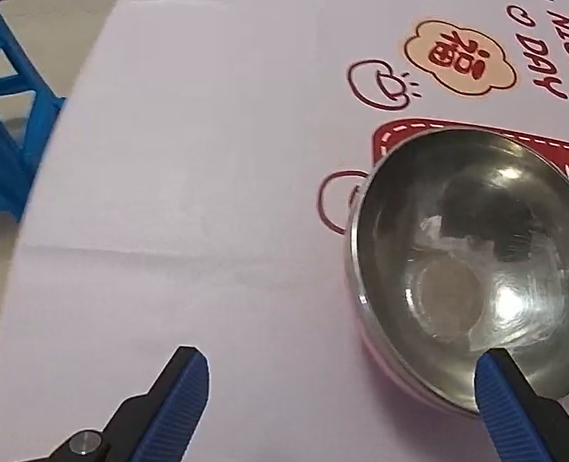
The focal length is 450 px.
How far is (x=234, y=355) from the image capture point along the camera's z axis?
0.196 m

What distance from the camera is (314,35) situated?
0.286m

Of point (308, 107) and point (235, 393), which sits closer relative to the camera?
point (235, 393)

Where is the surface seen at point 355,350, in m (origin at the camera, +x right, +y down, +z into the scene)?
(0.033, 0.056, 0.200)

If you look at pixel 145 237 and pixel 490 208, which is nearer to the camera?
pixel 490 208

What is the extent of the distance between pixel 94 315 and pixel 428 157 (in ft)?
0.548

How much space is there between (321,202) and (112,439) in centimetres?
17.2

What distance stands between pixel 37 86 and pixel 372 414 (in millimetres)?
1114

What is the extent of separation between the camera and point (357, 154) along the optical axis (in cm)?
24.6

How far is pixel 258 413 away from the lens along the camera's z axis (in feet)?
0.608

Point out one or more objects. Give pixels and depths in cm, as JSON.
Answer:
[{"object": "large steel bowl", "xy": [476, 257], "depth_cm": 17.7}, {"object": "pink printed tablecloth", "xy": [224, 98], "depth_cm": 25.6}]

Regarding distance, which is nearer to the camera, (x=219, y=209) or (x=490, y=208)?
(x=490, y=208)

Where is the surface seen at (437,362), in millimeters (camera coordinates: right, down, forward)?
(55, 48, 150)

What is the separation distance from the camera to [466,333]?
167 mm

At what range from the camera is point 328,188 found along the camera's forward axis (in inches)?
9.27

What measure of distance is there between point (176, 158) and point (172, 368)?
15.4 cm

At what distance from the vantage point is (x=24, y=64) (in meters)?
0.881

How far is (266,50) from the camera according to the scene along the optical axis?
0.276 meters
